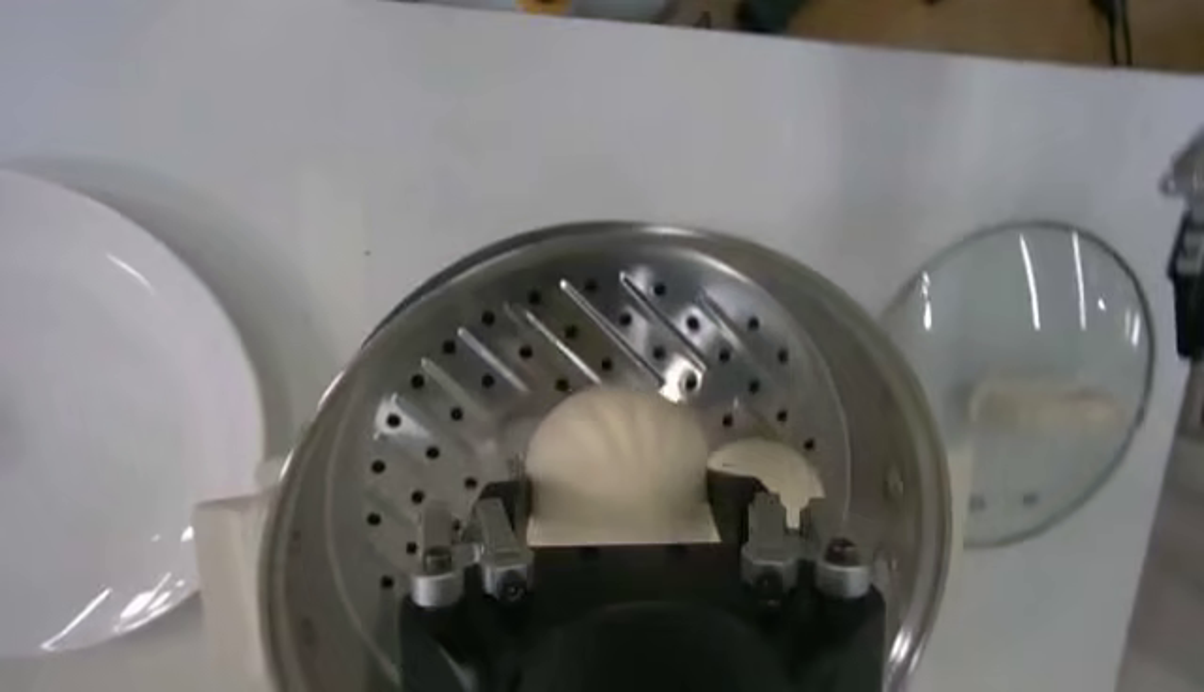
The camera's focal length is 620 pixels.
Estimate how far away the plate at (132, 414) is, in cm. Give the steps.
Physical size ≈ 27.3 cm
Edges: (131, 224), (131, 629)
Apparent size = 629 - 224 = 405 px
Distance from the camera = focal length * physical size / apparent size = 620 * 27.3 / 405 = 41.8 cm
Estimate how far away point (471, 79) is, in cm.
41.3
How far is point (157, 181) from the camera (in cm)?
39.0
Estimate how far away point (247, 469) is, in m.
0.415
